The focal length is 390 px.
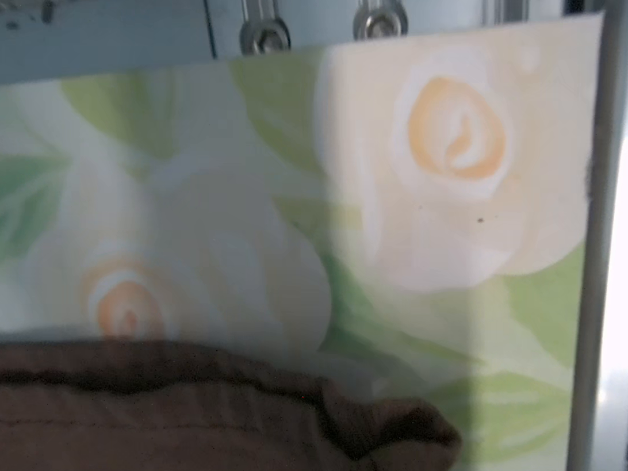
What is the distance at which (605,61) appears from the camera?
78 millimetres

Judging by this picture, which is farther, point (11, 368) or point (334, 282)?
point (11, 368)

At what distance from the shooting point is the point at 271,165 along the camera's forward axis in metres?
0.097

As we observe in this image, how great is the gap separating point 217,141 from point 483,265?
70 mm

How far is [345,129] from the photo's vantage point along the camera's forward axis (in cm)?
9.1

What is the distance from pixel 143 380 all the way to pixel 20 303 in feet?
0.135

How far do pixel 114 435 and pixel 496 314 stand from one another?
0.114 metres

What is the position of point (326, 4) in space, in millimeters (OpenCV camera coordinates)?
(4, -54, 104)

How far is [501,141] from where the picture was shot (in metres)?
0.083

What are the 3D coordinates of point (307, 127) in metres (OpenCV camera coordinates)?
(-0.001, -0.023, 0.093)

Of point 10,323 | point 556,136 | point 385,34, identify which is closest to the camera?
point 556,136

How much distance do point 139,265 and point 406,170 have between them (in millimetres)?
74

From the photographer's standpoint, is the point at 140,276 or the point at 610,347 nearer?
the point at 610,347

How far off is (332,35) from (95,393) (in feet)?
0.377

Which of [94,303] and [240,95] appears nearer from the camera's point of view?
[240,95]

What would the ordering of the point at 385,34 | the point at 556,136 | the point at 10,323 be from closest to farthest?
the point at 556,136, the point at 385,34, the point at 10,323

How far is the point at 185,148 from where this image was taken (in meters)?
0.102

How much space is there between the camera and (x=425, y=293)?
93 mm

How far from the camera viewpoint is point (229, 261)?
10.4 centimetres

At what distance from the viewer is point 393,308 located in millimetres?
95

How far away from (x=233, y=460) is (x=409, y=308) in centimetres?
6.5

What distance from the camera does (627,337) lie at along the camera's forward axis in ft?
0.270

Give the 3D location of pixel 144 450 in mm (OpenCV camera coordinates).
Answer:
(-49, 60, 117)
